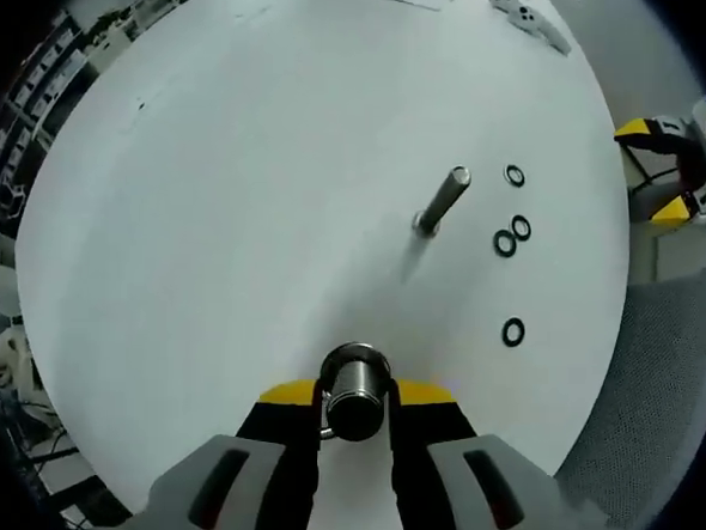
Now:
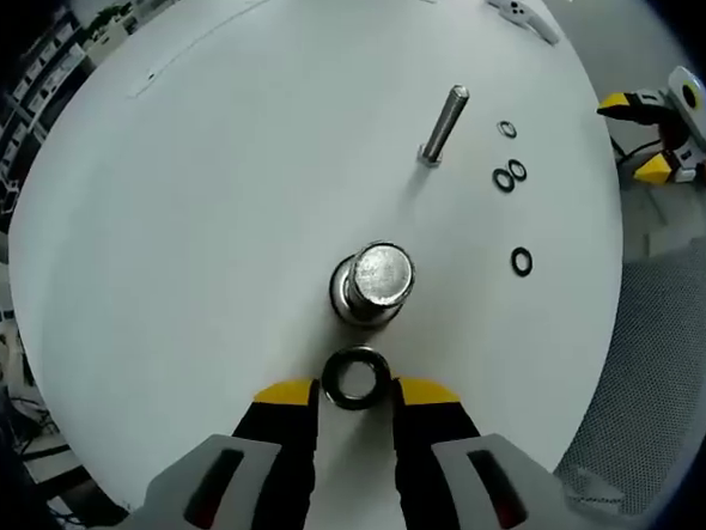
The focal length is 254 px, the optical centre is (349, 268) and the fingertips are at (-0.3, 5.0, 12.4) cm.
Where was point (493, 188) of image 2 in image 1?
[493, 254]
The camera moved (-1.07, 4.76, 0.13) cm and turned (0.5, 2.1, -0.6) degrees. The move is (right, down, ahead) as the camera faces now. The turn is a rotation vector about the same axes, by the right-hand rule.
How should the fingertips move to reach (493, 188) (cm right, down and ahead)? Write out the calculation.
Same point in image 1: (493, 254)
Lens distortion: too large to triangulate
Depth by eye ≈ 14.8 cm
Right of the camera ≈ 9.9 cm
Down from the camera ≈ -5.5 cm
From the fingertips = (right, down, depth) − fingertips = (9.9, -5.5, 14.8) − (-0.3, 5.0, 12.4) = (10.2, -10.5, 2.4) cm
If I closed now, would that point be between the fingertips? no
